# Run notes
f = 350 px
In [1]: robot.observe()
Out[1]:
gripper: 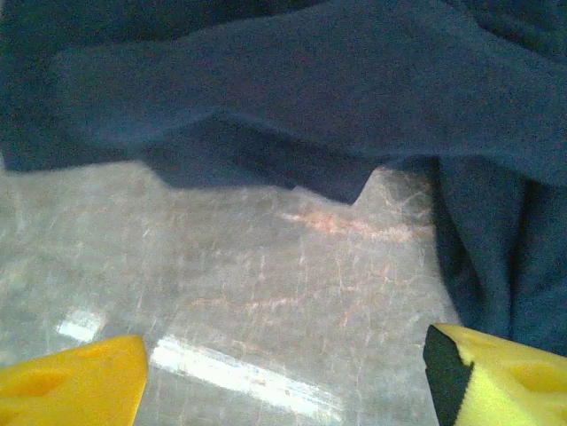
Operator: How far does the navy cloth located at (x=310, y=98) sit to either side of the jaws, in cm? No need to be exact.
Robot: Right 1 cm
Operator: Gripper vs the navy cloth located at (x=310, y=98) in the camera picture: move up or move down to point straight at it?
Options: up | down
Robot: up
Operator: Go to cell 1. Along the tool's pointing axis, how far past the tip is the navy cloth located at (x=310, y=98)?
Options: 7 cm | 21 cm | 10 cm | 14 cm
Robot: 7 cm
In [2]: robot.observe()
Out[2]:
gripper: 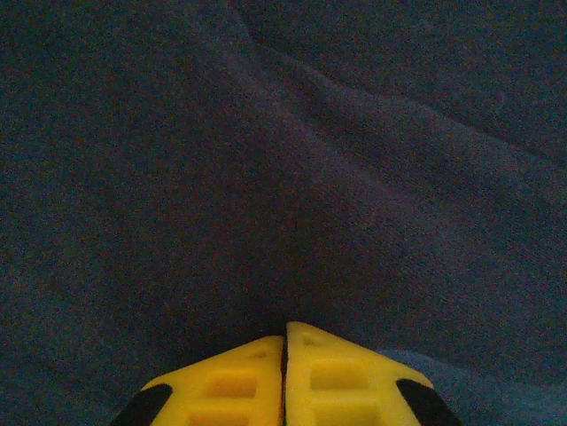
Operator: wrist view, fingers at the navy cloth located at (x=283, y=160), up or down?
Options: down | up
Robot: up
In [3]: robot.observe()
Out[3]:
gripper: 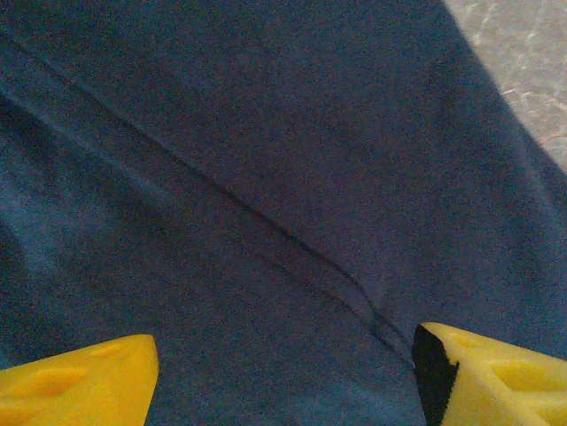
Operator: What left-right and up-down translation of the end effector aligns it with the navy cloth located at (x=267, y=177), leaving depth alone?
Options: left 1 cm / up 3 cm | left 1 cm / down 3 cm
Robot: left 1 cm / up 3 cm
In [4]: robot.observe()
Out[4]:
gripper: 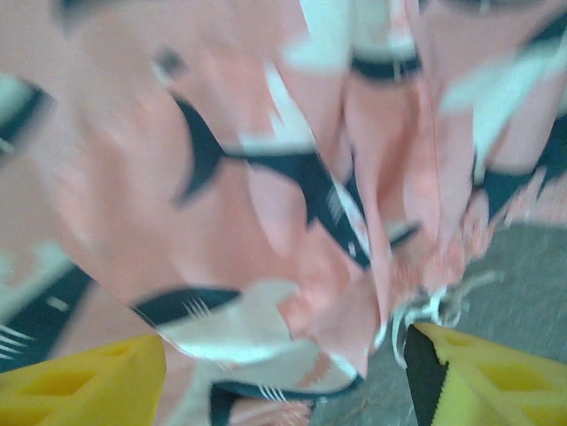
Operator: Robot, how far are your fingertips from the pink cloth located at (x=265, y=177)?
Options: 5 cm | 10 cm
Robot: 10 cm
